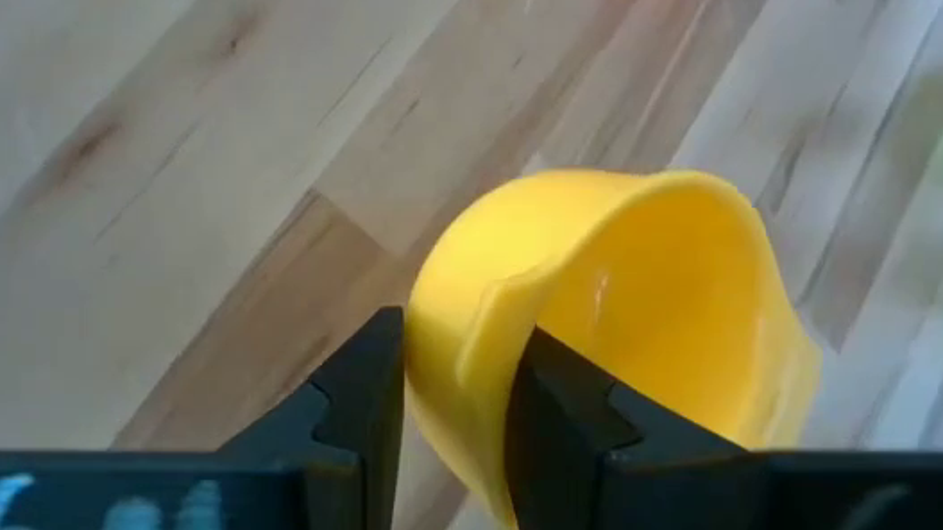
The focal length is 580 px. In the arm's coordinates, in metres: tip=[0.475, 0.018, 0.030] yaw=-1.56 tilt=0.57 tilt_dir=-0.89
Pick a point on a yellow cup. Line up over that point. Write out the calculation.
Yellow cup: at (618, 258)
Where the gripper would land: (370, 310)
Gap right in the picture ≈ 0.036 m
Gap up in the picture ≈ 0.015 m
Picture right, in the arm's axes = (cos(yaw), sin(yaw)) = (cos(-1.56), sin(-1.56)) = (0.011, -1.000)
Picture up, in the arm's axes = (-sin(yaw), cos(yaw)) = (1.000, 0.011)
Move = gap right × picture right + gap up × picture up = 0.036 × (0.011, -1.000) + 0.015 × (1.000, 0.011) = (0.015, -0.036) m
New position = tip + move = (0.475, 0.018) + (0.015, -0.036) = (0.490, -0.018) m
Length of the move = √(0.015² + (-0.036)²) = 0.039 m
Lined up before the move (within 0.02 m)? 0.039 ≥ 0.02, so no
